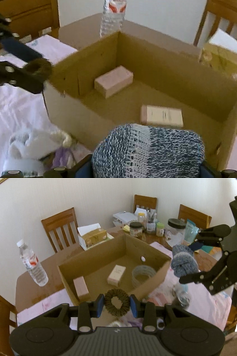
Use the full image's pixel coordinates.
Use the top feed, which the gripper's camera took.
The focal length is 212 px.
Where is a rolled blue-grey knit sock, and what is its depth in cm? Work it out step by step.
Pixel: (148, 169)
Edge pixels: (92, 165), (201, 165)
Size in pixels = 201 - 92 = 109 px
Real size ≈ 6.5 cm
Distance = focal length * real size / size in pixels = 212 * 6.5 / 109 = 12.6 cm
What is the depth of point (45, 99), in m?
0.320
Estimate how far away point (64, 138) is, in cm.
33.8
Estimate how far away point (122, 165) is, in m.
0.115
